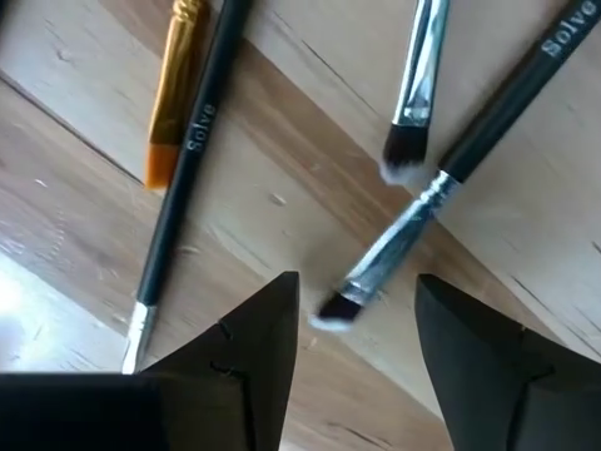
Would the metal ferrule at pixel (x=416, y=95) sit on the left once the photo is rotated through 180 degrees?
Yes
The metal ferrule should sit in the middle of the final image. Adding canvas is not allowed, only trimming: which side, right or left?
Left
